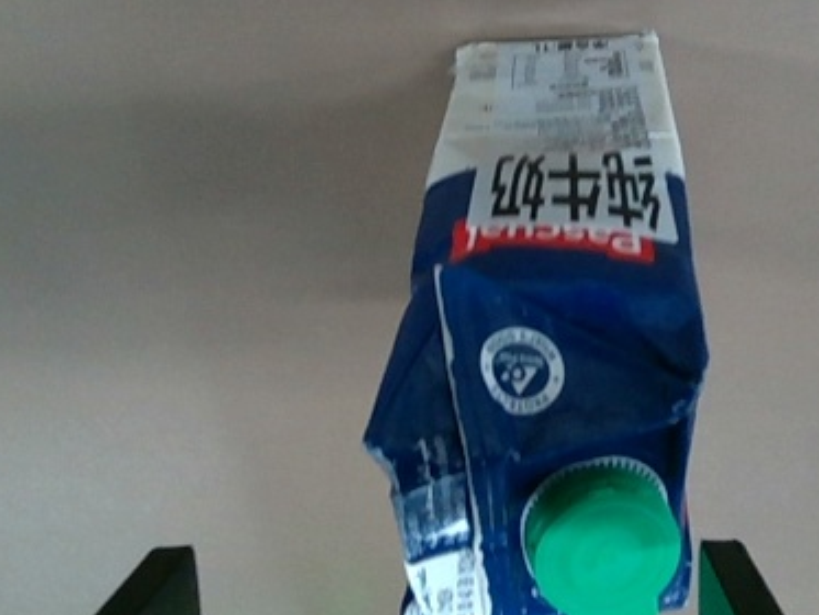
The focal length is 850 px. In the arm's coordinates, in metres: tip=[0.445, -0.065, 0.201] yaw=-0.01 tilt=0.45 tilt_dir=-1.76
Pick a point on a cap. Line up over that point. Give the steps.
Cap: at (600, 528)
Spot straight below the gripper: (451, 541)
Offset right in the picture: about 0.029 m
Offset up in the picture: about 0.005 m
Picture right, in the arm's axes = (cos(yaw), sin(yaw)) = (cos(-0.01), sin(-0.01)) = (1.000, -0.010)
Picture up, in the arm's axes = (-sin(yaw), cos(yaw)) = (0.010, 1.000)
Move = offset right * picture right + offset up * picture up = 0.029 * (1.000, -0.010) + 0.005 * (0.010, 1.000) = (0.029, 0.005) m
Goal = tip + move = (0.445, -0.065) + (0.029, 0.005) = (0.474, -0.060) m
Length of the move = sqrt(0.029^2 + 0.005^2) = 0.029 m
Lined up before moving (within 0.02 m)? 0.029 >= 0.02, so no
